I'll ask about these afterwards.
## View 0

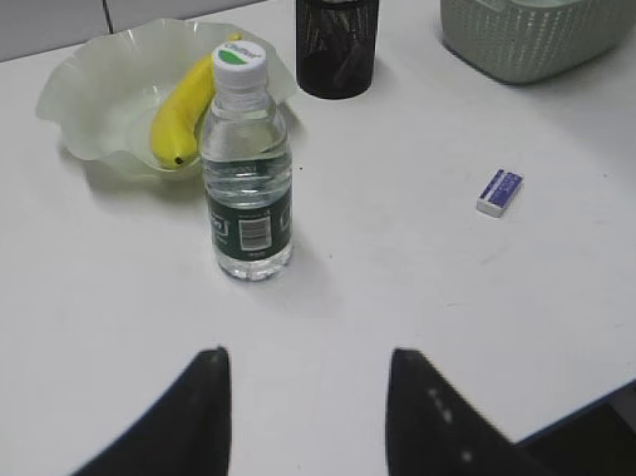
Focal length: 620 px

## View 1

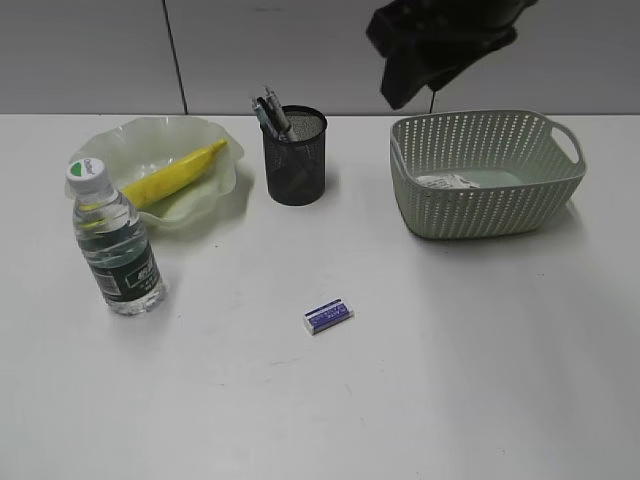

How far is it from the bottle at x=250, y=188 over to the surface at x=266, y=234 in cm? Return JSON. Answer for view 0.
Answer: {"result_cm": 4.4}
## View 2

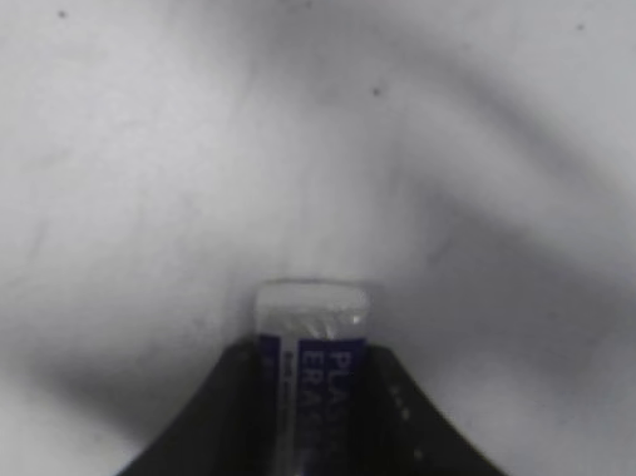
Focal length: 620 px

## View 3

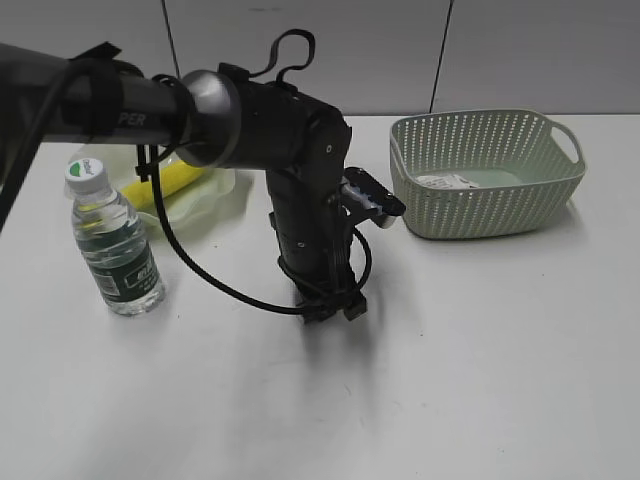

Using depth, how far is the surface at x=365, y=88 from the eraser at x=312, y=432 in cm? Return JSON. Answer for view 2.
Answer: {"result_cm": 6.3}
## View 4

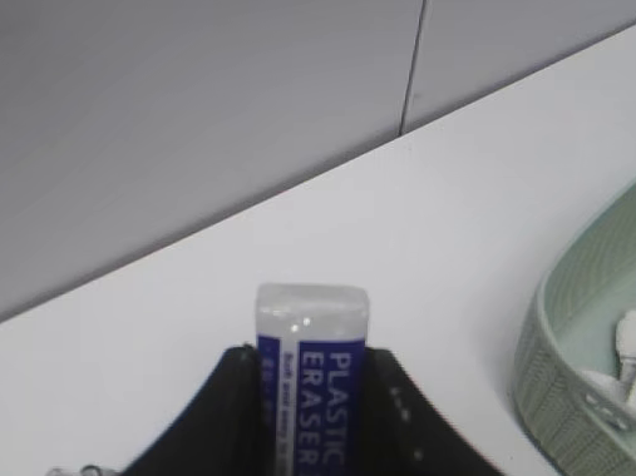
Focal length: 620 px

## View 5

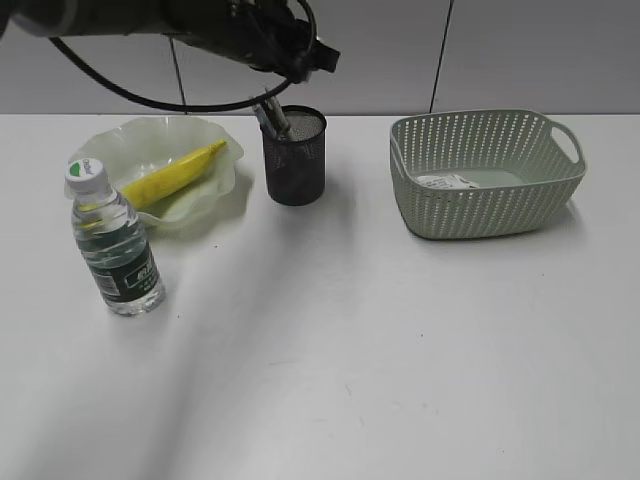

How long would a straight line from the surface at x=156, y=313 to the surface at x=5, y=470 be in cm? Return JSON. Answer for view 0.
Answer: {"result_cm": 12.7}
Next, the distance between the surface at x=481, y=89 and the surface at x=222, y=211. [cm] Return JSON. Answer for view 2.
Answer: {"result_cm": 5.1}
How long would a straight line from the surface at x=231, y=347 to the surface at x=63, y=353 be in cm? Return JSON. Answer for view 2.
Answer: {"result_cm": 3.5}
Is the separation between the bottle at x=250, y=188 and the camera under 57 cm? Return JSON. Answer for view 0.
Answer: {"result": true}
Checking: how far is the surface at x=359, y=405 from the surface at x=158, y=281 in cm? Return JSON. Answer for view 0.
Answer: {"result_cm": 16.9}
